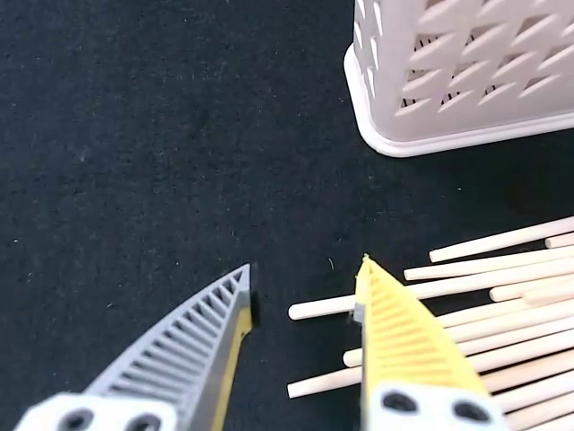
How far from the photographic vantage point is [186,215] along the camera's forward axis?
18.0 centimetres

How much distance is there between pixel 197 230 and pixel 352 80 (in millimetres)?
102

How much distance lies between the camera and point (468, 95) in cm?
15.0

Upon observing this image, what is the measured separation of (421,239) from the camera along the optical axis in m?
0.165

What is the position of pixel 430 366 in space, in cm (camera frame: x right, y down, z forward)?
(3.2, 3.3, 8.6)

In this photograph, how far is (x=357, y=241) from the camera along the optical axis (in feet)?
0.549

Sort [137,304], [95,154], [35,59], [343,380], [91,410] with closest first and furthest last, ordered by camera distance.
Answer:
[91,410]
[343,380]
[137,304]
[95,154]
[35,59]

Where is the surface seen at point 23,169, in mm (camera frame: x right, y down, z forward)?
(-123, -20, 199)

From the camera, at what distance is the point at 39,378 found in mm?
159

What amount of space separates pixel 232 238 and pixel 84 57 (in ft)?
0.455

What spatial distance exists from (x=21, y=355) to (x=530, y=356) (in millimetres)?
191

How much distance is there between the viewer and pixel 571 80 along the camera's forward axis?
0.491 ft

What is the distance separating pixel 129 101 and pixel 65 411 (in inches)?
6.67

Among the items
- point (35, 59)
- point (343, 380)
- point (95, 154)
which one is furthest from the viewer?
point (35, 59)

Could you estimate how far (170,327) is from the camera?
9.7cm

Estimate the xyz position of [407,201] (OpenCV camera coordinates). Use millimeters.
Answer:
(55, -4, 172)

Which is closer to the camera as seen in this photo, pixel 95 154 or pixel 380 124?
pixel 380 124

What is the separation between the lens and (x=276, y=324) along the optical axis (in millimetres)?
158

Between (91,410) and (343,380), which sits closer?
(91,410)

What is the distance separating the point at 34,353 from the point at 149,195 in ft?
0.256

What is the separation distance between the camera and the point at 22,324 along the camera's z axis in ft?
0.553

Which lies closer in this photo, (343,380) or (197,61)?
(343,380)

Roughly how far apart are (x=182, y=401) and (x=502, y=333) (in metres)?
0.118
